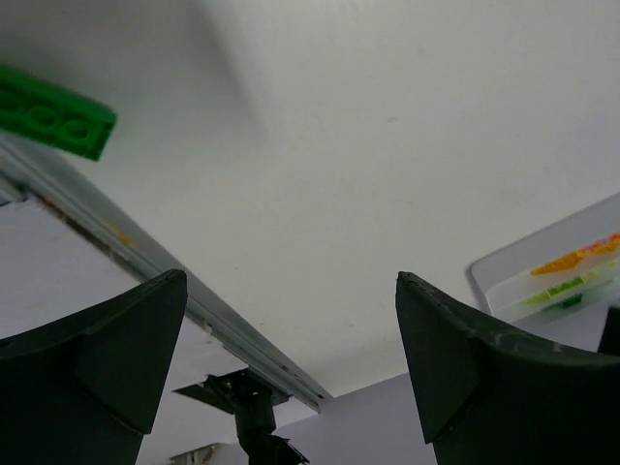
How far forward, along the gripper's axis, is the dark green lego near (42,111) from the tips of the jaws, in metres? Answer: Around 0.091 metres.
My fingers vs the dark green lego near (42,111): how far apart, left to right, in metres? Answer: 0.131 metres left.
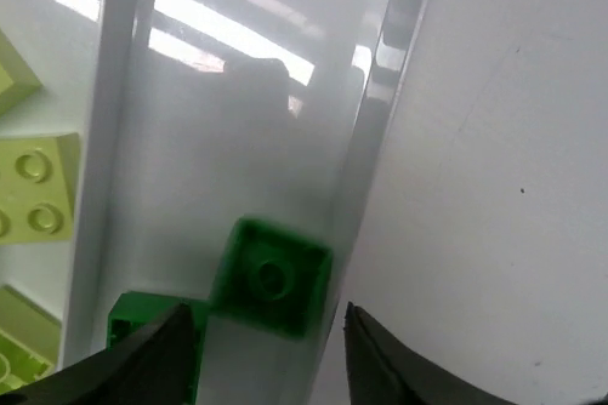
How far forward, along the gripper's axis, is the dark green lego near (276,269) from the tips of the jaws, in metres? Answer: Around 0.015 metres.
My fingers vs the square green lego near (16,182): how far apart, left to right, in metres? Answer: 0.075 metres left.
